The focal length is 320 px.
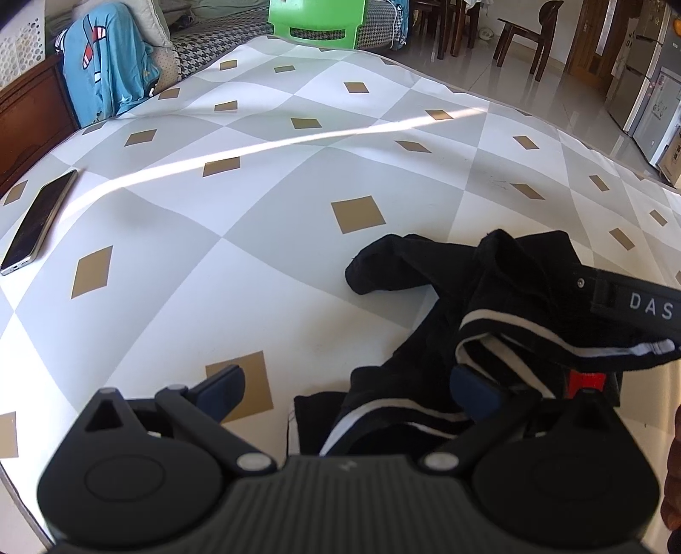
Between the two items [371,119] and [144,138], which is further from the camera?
[371,119]

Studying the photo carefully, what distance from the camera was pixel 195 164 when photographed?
1.050ft

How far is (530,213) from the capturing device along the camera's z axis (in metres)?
0.315

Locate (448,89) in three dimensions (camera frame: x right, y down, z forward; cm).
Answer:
(23.2, -47.0, 59.4)

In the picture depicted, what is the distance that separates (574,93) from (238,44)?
2933 millimetres

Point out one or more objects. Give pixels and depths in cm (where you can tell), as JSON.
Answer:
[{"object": "smartphone", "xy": [38, 222]}, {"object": "patterned table cover", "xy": [264, 239], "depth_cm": 26.1}]

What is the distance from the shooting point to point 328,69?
0.551 meters

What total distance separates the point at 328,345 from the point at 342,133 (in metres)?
0.342

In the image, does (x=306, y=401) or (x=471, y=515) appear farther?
(x=306, y=401)

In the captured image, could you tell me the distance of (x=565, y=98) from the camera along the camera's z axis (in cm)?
167.0

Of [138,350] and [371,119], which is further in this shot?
[371,119]

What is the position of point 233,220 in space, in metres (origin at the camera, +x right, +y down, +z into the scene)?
(-0.102, -0.066, 0.266)

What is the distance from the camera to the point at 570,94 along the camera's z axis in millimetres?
1795

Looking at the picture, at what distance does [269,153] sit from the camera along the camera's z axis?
344mm

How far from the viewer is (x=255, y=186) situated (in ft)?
0.975

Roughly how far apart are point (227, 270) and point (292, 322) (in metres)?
0.070

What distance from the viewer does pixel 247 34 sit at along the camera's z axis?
61.9 centimetres

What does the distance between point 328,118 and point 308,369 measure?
42.7 cm
